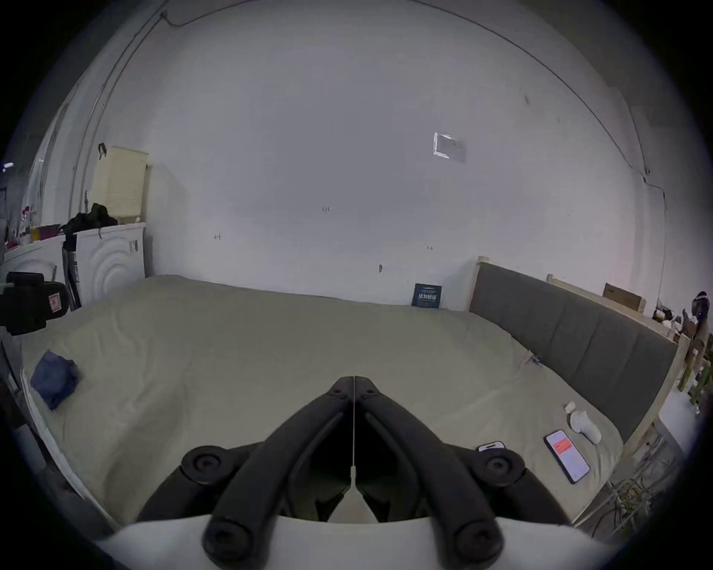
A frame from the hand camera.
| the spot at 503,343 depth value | 0.699 m. |
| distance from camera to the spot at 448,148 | 1.019 m. |
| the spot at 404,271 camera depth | 1.197 m. |
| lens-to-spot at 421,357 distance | 0.639 m. |
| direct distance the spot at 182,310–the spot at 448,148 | 1.598 m. |
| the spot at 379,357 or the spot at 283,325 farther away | The spot at 283,325. |
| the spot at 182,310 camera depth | 0.670 m. |
